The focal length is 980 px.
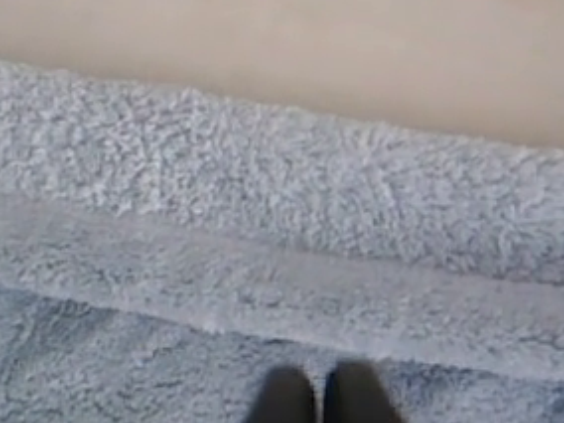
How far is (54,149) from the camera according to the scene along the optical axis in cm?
23.7

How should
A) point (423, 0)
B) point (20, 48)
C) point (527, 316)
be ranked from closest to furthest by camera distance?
point (527, 316) → point (423, 0) → point (20, 48)

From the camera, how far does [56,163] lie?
0.237 m

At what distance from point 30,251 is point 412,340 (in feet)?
0.306

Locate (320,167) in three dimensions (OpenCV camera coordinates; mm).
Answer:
(9, -10, 214)

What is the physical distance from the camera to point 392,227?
0.680 feet

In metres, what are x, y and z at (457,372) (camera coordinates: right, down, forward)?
(0.035, 0.032, 0.196)

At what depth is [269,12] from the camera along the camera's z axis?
231mm

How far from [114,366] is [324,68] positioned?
0.269ft

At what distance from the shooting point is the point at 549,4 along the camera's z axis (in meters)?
0.208

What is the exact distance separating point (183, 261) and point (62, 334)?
0.116 feet

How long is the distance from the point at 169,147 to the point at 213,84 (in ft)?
0.061

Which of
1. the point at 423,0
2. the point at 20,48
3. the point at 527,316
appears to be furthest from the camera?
the point at 20,48

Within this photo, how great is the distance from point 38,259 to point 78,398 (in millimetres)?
33

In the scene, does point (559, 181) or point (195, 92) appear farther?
point (195, 92)

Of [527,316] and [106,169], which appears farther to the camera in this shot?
[106,169]

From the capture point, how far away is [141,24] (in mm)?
242

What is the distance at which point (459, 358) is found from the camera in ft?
0.633

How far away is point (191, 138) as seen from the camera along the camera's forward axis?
22.6cm

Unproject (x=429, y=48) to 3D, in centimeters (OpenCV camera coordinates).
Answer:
(3.3, -3.6, 21.5)

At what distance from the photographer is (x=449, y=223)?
0.202 meters

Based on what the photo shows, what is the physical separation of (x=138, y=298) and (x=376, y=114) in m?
0.066
